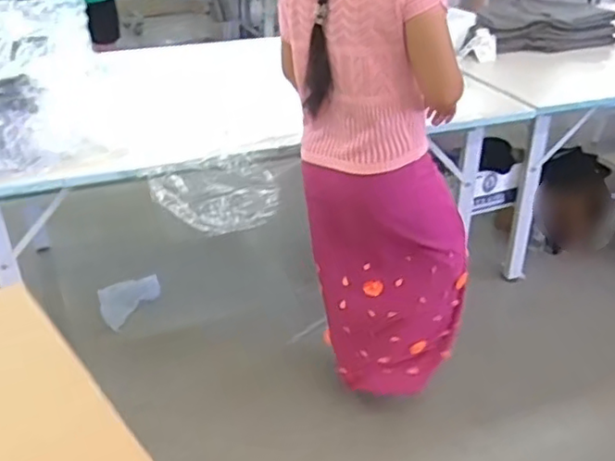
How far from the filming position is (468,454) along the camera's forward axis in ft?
5.59

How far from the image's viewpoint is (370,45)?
4.187ft

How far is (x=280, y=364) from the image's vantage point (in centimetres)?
201.5

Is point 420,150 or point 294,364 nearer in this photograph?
point 420,150

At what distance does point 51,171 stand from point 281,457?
109.0cm

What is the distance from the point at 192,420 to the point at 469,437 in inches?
35.42

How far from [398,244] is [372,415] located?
0.56m

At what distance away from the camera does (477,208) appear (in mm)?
2156

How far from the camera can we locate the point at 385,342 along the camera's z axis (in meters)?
1.72

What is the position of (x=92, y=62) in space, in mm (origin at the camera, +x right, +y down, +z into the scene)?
(-725, -566, 2122)

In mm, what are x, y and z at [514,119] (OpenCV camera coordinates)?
(639, -342, 1968)

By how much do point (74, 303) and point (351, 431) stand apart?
1.10 m

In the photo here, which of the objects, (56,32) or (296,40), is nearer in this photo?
(296,40)

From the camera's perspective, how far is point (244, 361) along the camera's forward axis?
207.2cm

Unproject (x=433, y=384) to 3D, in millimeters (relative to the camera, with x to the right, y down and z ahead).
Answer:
(350, 430, 1769)

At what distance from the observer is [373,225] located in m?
1.58

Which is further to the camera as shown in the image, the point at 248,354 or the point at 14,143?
the point at 248,354

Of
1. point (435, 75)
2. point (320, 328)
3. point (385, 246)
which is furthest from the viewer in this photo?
point (320, 328)

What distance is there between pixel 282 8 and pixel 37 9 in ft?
3.46

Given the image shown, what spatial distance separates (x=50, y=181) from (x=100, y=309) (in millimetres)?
815

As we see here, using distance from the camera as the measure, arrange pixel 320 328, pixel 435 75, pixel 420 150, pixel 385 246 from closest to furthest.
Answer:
pixel 435 75 < pixel 420 150 < pixel 385 246 < pixel 320 328

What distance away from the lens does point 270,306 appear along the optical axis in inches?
80.76

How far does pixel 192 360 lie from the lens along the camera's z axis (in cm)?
213.0
